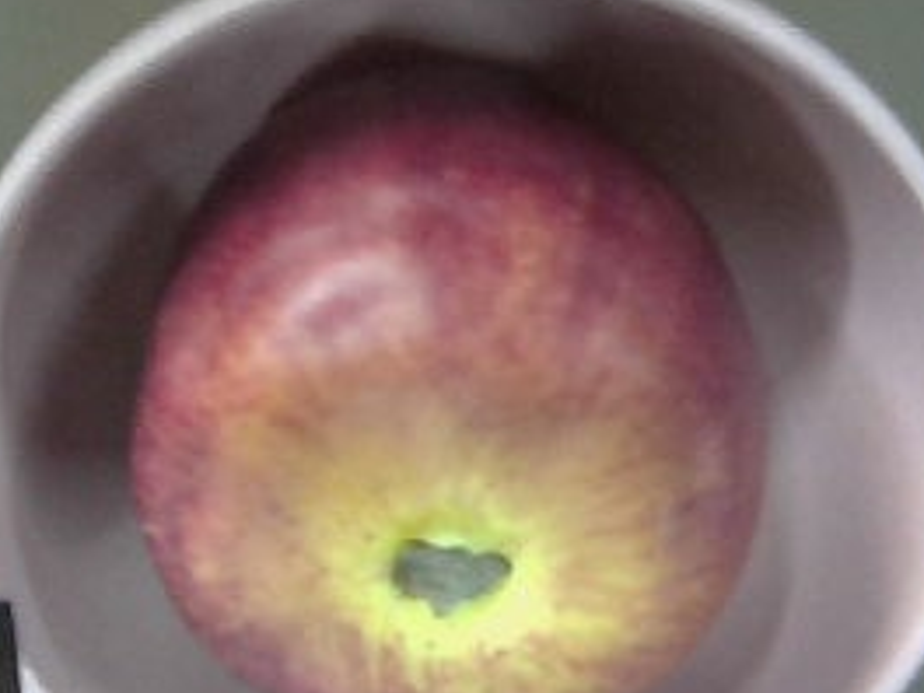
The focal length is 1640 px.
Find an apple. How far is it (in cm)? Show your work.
Position in the image: (449, 435)
Opposite edges: (152, 345), (759, 466)
Size in pixels = √((759 − 152)² + (466 − 345)²) = 619 px
Physical size ≈ 6.8 cm
Distance = focal length × physical size / size in pixels = 1640 × 6.8 / 619 = 18.0 cm
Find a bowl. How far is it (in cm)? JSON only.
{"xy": [831, 215], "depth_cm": 20.9}
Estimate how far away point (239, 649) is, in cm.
18.0
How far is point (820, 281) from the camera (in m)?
0.212
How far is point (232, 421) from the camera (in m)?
0.166
